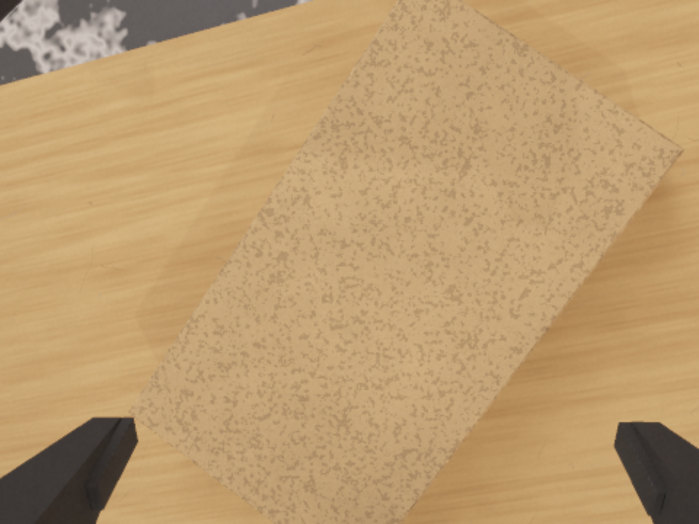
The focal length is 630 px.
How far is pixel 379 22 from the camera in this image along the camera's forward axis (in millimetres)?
197

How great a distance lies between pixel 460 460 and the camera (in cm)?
20.3

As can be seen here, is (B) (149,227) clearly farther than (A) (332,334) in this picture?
Yes

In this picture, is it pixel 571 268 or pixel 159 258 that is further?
pixel 159 258

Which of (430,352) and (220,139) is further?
(220,139)

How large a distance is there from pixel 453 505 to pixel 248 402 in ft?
0.253

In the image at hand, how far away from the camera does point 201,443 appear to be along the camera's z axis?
18.7 centimetres

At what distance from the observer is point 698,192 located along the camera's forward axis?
18.4 cm

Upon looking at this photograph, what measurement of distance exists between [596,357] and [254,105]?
135 millimetres

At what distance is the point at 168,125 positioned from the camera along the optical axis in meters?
0.212

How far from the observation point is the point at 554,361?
0.195m

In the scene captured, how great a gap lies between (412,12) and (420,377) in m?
0.099

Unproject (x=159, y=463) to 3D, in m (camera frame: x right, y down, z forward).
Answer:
(-0.066, 0.070, 0.222)

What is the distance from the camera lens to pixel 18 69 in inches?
8.67

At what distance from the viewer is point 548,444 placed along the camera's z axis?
19.8 centimetres

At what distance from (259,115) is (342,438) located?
0.345ft

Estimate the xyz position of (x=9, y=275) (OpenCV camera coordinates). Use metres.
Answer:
(-0.119, 0.005, 0.226)
